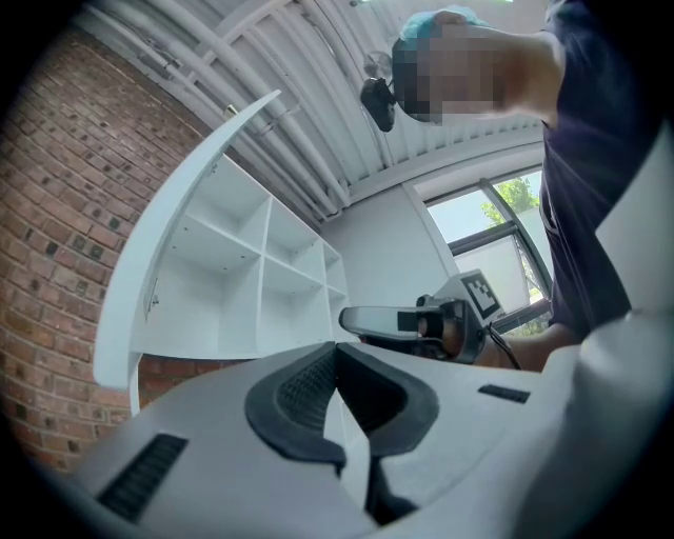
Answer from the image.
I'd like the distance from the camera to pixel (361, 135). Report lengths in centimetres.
about 124.5 centimetres
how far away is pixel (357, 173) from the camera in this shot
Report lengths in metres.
about 1.630 metres
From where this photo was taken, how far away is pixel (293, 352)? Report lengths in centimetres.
about 9.1 centimetres
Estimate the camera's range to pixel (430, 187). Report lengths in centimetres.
about 151.8 centimetres
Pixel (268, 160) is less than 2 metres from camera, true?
yes
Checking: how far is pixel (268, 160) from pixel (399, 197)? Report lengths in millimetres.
about 1298 millimetres
